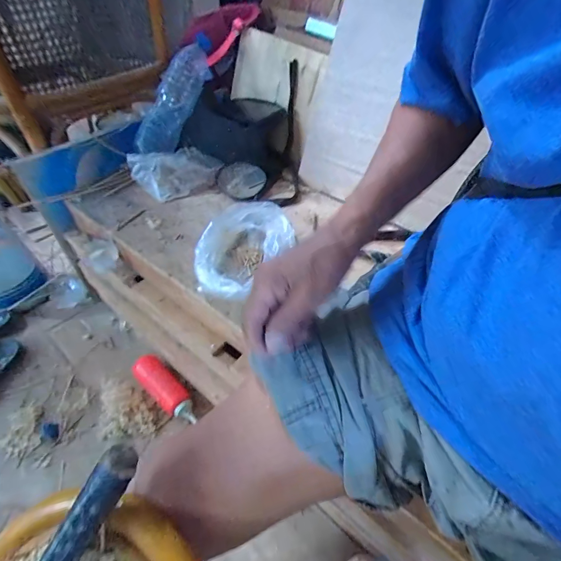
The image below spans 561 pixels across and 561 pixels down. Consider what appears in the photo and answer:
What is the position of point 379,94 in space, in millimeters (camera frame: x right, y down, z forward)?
(176, -333, 580)

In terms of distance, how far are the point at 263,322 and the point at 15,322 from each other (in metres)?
0.774

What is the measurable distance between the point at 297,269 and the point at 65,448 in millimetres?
608

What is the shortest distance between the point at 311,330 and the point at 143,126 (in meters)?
0.555

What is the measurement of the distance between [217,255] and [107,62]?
609mm

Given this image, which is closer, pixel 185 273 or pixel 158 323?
pixel 185 273

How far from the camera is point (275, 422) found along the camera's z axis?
0.297 metres

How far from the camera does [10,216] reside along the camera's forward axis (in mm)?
1121

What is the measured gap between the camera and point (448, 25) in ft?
0.753

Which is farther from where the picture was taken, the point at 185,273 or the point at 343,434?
the point at 185,273

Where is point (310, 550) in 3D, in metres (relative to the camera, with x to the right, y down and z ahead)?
(0.049, 0.434, 0.521)

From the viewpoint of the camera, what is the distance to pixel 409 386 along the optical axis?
0.275 meters

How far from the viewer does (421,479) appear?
27.5 cm

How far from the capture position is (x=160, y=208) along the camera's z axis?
613 mm

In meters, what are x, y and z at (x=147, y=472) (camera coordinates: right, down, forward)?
(-0.116, 0.167, 0.283)

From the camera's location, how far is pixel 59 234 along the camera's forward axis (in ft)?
2.202

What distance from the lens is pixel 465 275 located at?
237 mm

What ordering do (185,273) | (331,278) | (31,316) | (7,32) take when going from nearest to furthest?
(331,278) → (185,273) → (7,32) → (31,316)

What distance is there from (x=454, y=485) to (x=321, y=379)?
0.408ft

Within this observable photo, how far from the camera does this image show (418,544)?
15.64 inches

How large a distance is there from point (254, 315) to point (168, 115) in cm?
58.7

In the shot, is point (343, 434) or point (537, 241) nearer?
point (537, 241)

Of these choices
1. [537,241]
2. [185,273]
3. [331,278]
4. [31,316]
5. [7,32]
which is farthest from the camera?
[31,316]
